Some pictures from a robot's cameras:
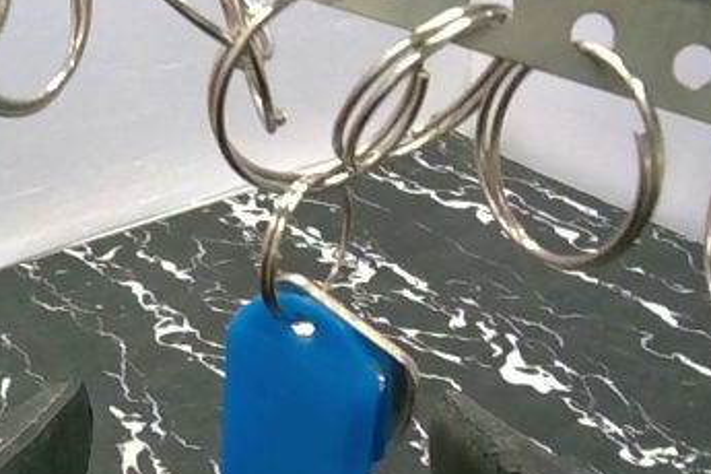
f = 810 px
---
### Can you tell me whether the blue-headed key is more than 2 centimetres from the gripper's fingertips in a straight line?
yes

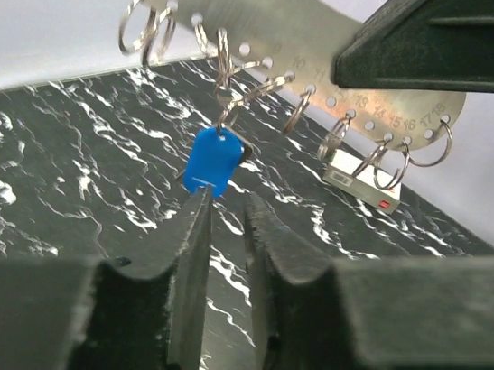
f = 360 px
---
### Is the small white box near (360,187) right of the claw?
yes

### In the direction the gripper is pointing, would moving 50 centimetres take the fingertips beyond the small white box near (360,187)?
yes

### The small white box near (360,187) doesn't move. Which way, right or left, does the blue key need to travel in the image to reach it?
right

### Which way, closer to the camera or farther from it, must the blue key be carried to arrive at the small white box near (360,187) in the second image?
farther

